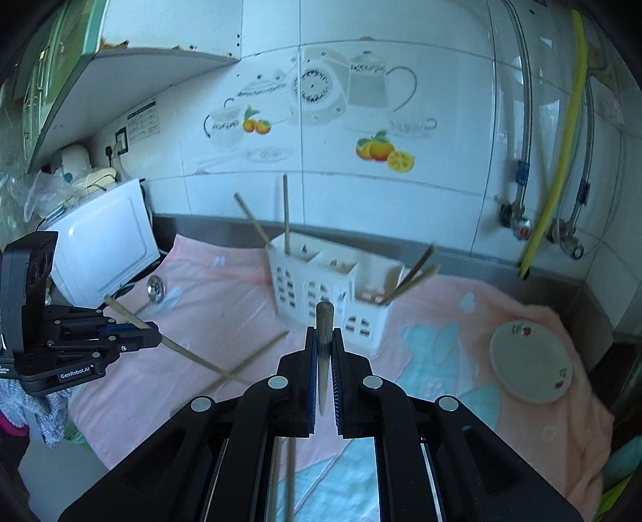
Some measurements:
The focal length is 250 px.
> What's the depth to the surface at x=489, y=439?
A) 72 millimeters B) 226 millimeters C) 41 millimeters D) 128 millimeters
C
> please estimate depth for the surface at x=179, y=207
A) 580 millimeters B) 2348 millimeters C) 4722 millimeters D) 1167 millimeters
A
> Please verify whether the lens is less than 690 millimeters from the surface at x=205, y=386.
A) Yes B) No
A
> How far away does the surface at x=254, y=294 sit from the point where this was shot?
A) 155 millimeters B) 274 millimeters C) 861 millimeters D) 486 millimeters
D
